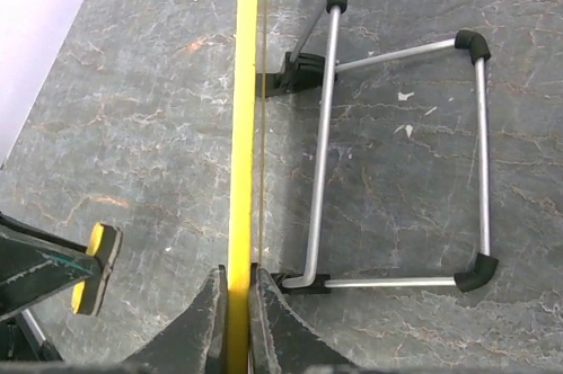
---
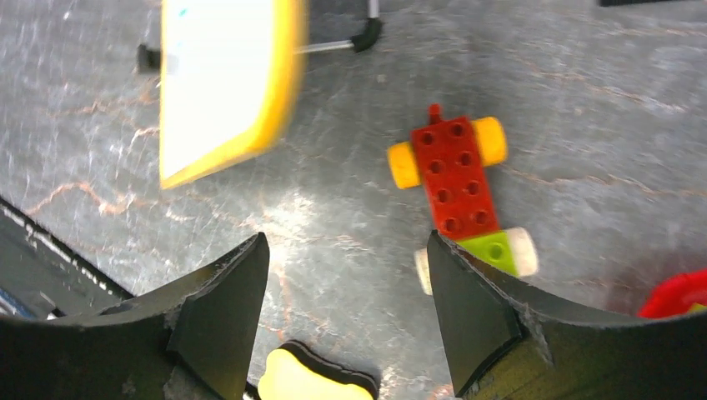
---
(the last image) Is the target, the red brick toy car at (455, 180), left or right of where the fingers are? To grasp the red brick toy car at (455, 180), the jaws have to slide right.
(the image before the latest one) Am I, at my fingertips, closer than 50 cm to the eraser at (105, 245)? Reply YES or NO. YES
